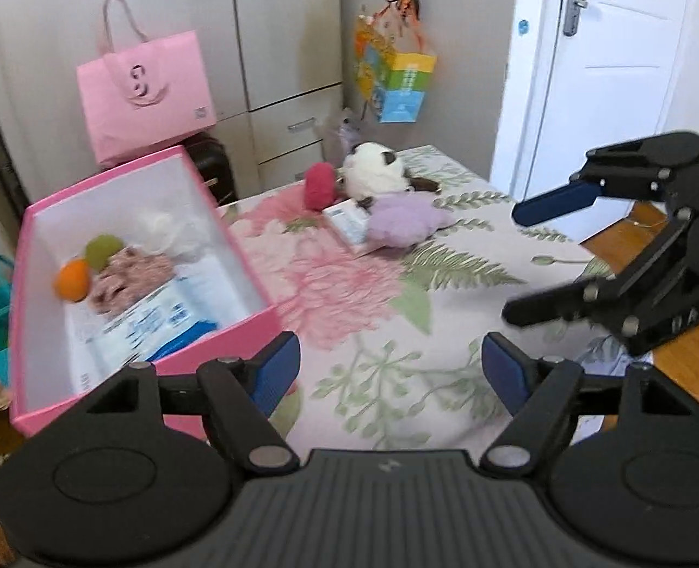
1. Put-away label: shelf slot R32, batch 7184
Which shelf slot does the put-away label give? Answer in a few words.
Shelf slot R32
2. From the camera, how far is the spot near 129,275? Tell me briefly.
That's 38 centimeters.
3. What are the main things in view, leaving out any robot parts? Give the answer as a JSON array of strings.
["pink box with a white inside", "orange ball", "green ball", "brownish-pink bunched fabric item", "blue and white packet", "pink bag", "colourful hanging gift bag", "black-and-white plush toy", "lavender fluffy item", "white packet", "floral tablecloth", "white door", "cabinets"]
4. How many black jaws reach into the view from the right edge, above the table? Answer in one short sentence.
Two black jaws reach in from the right edge.
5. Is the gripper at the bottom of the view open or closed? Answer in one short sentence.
The gripper at the bottom is open.
